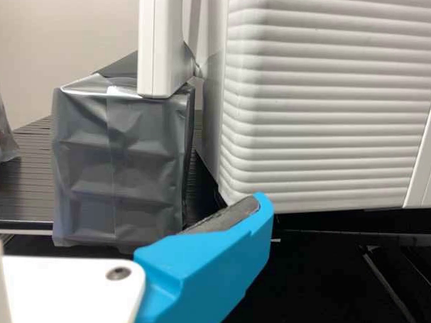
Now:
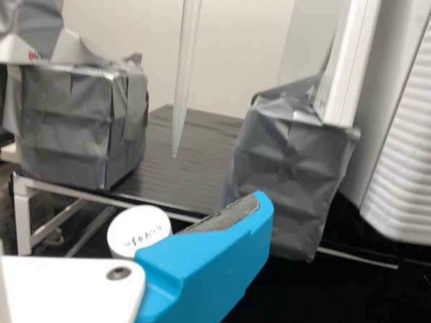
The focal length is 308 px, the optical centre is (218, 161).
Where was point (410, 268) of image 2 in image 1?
[292, 239]
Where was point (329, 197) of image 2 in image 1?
[177, 179]
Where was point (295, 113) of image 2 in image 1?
[110, 87]
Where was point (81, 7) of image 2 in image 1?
out of view
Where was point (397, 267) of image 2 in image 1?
[279, 240]
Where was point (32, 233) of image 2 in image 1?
out of view
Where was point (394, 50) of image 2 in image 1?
[217, 1]
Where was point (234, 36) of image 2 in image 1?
[132, 22]
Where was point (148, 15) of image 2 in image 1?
[33, 11]
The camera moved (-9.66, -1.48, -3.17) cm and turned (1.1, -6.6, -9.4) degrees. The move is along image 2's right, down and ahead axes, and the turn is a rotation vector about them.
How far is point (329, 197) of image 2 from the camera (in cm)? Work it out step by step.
In image 1: (177, 179)
Lens distortion: small
With the camera's turn undone = (177, 179) rotated by (-1.1, 6.6, 9.4) degrees = (210, 181)
Parallax in x = 210 - 329 = -119 px
Pixels from centre = 210 - 218 = -8 px
Depth = (focal length * move right - pixels from centre * move ahead) / parallax = (308 * (-9.66) - (-8) * (-3.17)) / (-119) = (-2975.28 - 25.36) / (-119) = -3000.64 / (-119) = 25.2 cm
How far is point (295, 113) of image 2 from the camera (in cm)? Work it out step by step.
In image 1: (110, 87)
Lens distortion: small
With the camera's turn undone = (110, 87) rotated by (-1.1, 6.6, 9.4) degrees = (161, 82)
Parallax in x = 161 - 295 = -134 px
Pixels from centre = 161 - 218 = -57 px
Depth = (focal length * move right - pixels from centre * move ahead) / parallax = (308 * (-9.66) - (-57) * (-3.17)) / (-134) = (-2975.28 - 180.69) / (-134) = -3155.97 / (-134) = 23.6 cm
